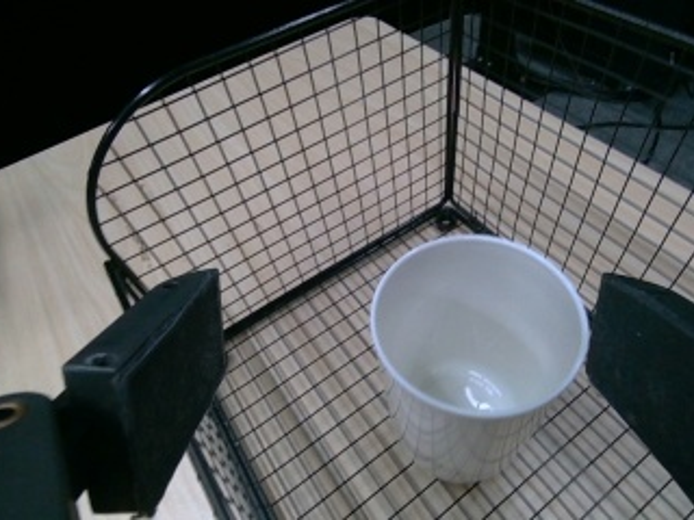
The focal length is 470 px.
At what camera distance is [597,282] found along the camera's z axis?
28.7 cm

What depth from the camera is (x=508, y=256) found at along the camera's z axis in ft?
0.593

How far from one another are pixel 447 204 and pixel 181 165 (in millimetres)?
232

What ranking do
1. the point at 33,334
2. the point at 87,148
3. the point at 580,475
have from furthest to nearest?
1. the point at 87,148
2. the point at 33,334
3. the point at 580,475

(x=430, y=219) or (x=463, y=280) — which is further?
(x=430, y=219)

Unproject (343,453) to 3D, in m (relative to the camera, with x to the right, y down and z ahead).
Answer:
(-0.002, 0.101, 0.244)

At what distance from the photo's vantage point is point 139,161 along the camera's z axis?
423 millimetres

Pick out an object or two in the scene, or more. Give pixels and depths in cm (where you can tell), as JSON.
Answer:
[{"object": "cup", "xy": [476, 347], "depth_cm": 23.5}, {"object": "basket", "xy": [291, 139]}]

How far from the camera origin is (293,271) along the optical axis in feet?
1.066

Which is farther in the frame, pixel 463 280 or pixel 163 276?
pixel 163 276

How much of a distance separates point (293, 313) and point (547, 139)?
0.813 feet

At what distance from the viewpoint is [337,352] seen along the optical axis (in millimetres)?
282

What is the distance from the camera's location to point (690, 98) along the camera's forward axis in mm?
1327

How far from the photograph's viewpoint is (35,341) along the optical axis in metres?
0.315

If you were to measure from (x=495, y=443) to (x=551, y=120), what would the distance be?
320 millimetres

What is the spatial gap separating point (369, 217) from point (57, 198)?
270mm

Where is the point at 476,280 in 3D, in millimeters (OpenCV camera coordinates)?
(54, 9, 197)

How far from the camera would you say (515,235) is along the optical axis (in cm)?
31.7
